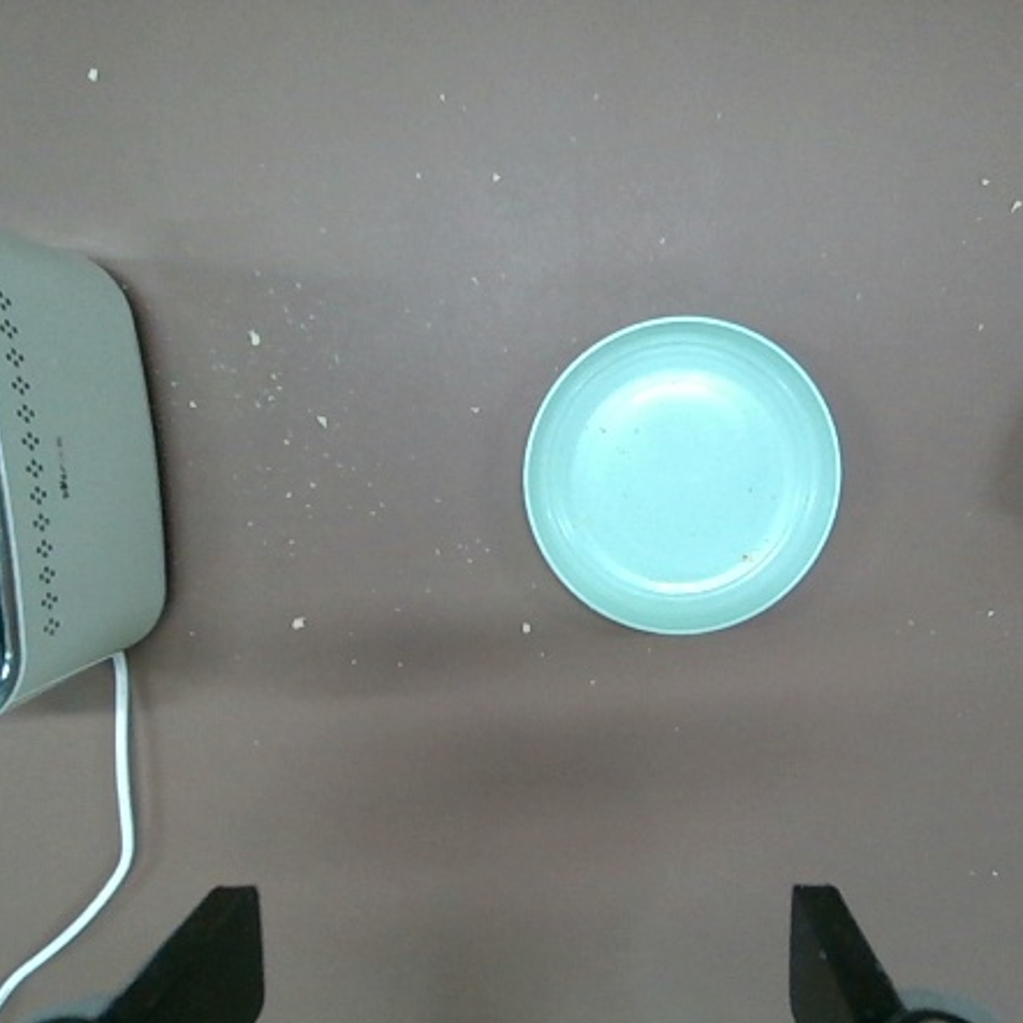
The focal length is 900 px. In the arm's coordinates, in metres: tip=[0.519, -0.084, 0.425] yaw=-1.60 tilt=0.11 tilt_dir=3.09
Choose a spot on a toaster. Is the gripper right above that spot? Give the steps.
Toaster: pixel (1, 503)
Where the gripper would land: (571, 531)
Gap right in the image ≈ -0.257 m
Gap up in the image ≈ 0.045 m
Image right, in the arm's axes = (cos(yaw), sin(yaw)) = (cos(-1.60), sin(-1.60)) = (-0.029, -1.000)
Image up, in the arm's axes = (-sin(yaw), cos(yaw)) = (1.000, -0.029)
Move = gap right × image right + gap up × image up = -0.257 × (-0.029, -1.000) + 0.045 × (1.000, -0.029) = (0.052, 0.256) m
Target = tip + move = (0.519, -0.084) + (0.052, 0.256) = (0.571, 0.172) m
Length of the move = √(0.052² + 0.256²) = 0.261 m
Lined up (within 0.02 m)? 0.261 ≥ 0.02, so no
